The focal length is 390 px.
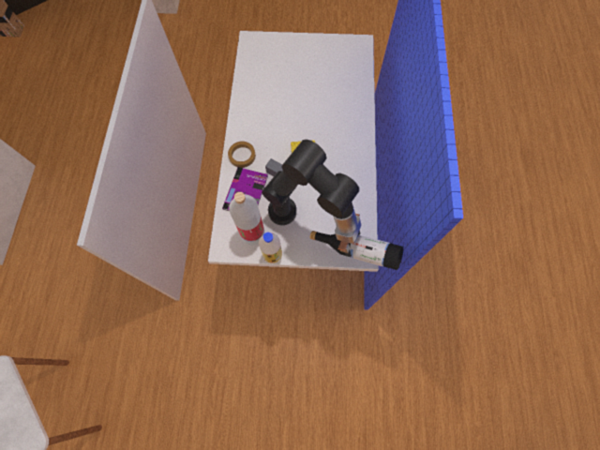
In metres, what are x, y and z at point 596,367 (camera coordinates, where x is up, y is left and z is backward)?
(-0.734, -1.534, -2.006)

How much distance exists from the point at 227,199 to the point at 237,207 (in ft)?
1.023

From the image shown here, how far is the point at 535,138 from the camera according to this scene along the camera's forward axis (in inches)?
98.24

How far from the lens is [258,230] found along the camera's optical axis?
127.6cm

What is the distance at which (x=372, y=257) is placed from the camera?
3.879 feet

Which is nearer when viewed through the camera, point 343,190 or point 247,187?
point 343,190

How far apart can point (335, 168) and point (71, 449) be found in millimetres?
1858

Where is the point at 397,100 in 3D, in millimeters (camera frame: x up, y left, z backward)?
(477, -376, -1490)

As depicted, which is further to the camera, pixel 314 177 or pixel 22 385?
pixel 22 385

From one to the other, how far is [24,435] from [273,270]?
1.280 meters

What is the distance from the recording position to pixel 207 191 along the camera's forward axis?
2381mm

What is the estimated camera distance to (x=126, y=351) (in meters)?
2.054

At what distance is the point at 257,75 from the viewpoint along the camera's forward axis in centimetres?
164.4

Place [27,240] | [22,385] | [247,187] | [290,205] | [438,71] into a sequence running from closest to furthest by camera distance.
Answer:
1. [438,71]
2. [290,205]
3. [247,187]
4. [22,385]
5. [27,240]

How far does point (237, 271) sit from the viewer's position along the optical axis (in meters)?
2.202

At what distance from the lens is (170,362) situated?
2032 millimetres

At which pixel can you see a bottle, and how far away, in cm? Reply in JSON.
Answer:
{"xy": [366, 249], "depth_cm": 118.9}

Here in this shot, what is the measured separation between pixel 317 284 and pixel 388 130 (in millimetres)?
942
